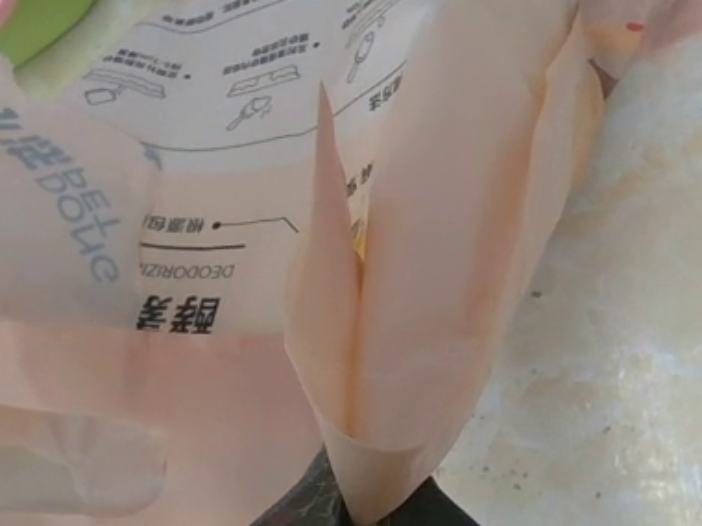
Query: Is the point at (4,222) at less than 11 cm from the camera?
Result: No
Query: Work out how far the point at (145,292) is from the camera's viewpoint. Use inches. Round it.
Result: 8 in, roughly.
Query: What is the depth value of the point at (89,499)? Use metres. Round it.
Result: Around 0.17 m.
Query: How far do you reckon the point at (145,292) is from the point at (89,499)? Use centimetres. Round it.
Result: Close to 5 cm.
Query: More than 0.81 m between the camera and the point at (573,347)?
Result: No
